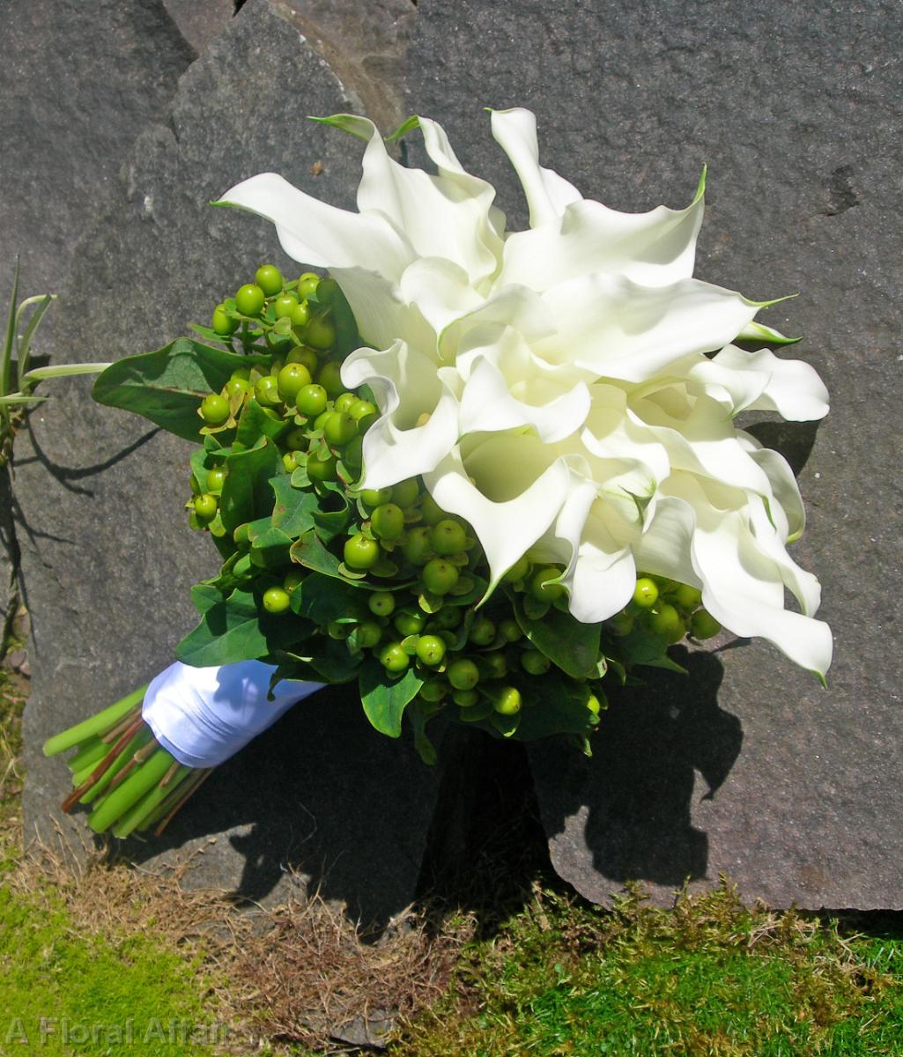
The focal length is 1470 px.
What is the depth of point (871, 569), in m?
0.719
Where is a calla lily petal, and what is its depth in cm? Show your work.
Location: (607, 244)
Endpoints: (506, 257), (698, 233)
Apparent size = √((698 - 506)² + (257 - 233)²) = 193 px
Physical size ≈ 7.2 cm
Distance from the camera = focal length × physical size / apparent size = 1470 × 7.2 / 193 = 54.8 cm
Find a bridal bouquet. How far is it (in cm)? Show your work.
Location: (458, 469)
Endpoints: (46, 750), (765, 306)
Apparent size = √((765 - 46)² + (750 - 306)²) = 845 px
Physical size ≈ 32.5 cm
Distance from the camera = focal length × physical size / apparent size = 1470 × 32.5 / 845 = 56.5 cm
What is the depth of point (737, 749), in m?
0.752
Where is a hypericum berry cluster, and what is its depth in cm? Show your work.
Location: (387, 530)
Endpoints: (214, 311), (595, 713)
Apparent size = √((595 - 214)² + (713 - 311)²) = 554 px
Physical size ≈ 22.2 cm
Distance from the camera = focal length × physical size / apparent size = 1470 × 22.2 / 554 = 58.9 cm
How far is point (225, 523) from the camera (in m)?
0.610
